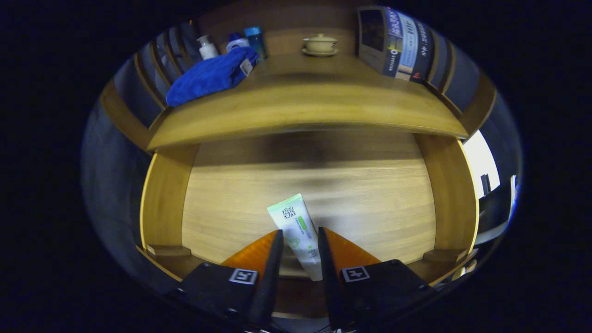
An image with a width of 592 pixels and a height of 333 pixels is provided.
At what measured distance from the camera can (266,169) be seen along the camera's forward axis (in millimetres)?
266

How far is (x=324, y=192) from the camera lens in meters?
0.237

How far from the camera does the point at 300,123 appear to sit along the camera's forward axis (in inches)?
5.61

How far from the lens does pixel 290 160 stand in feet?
0.883

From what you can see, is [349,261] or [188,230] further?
[188,230]

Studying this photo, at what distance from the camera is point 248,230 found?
220 mm

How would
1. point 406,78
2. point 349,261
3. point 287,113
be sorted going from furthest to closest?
point 406,78 > point 287,113 > point 349,261

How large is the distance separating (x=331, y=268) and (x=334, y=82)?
245mm

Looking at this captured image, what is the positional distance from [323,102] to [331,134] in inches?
5.34

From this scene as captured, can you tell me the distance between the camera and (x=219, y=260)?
19.6cm

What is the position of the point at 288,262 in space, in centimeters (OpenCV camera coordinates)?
(-1.8, 15.8, 19.5)

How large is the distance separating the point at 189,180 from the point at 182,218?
9.9 centimetres

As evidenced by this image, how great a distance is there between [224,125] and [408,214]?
12.46 inches

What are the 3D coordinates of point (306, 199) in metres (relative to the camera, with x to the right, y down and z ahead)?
(0.009, 0.048, 0.234)

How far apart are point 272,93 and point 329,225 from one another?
0.758ft

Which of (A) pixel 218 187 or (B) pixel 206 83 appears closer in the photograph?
(B) pixel 206 83

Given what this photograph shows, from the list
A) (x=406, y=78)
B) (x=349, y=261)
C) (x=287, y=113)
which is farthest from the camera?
(x=406, y=78)

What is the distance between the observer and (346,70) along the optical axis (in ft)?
0.669

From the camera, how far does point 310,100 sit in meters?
0.159

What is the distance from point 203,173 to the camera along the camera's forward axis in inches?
10.87

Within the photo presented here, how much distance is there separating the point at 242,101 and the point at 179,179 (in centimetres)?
22.4

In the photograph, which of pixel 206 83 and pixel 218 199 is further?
pixel 218 199

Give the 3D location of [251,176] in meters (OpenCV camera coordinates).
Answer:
(-0.088, 0.008, 0.263)
